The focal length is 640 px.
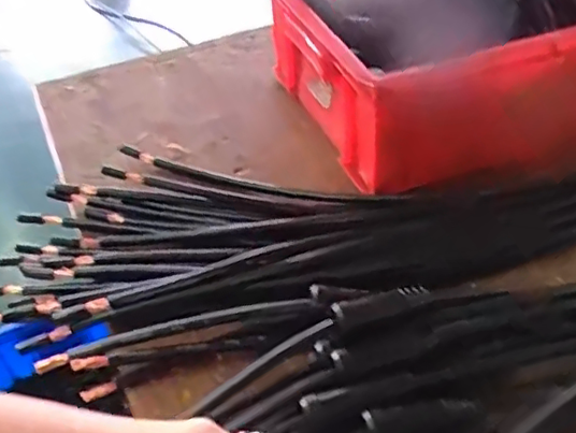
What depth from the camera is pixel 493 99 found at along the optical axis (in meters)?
0.619

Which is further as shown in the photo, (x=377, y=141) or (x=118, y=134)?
(x=118, y=134)

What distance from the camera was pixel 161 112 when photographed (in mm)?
795

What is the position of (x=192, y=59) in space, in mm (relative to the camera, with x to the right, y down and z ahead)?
(-128, -213, 880)

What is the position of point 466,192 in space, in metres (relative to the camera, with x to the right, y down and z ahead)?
(0.165, -0.022, 0.584)

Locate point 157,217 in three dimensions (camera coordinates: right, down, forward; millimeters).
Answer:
(-126, 1, 636)

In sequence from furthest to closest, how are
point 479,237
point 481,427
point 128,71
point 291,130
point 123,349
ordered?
point 128,71 > point 291,130 > point 479,237 > point 123,349 > point 481,427

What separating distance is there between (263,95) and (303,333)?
0.421 meters

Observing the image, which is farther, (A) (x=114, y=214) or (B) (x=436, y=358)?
(A) (x=114, y=214)

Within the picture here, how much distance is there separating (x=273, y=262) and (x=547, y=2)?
446 mm

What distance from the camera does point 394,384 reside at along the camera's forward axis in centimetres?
44.8

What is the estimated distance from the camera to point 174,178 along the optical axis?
0.679m

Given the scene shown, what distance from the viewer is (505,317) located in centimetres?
48.4

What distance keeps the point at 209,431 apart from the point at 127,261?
27.4 cm

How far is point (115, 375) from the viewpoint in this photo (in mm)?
511

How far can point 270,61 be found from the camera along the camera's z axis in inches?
34.11

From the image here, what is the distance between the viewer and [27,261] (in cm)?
61.8

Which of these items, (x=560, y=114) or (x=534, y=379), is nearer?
(x=534, y=379)

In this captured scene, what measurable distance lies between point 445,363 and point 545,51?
32.2 centimetres

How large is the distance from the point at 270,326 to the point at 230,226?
12.4 centimetres

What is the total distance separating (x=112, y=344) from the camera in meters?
0.513

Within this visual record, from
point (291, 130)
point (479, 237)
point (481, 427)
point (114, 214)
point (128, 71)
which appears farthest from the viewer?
point (128, 71)

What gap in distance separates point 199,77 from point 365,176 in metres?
0.308
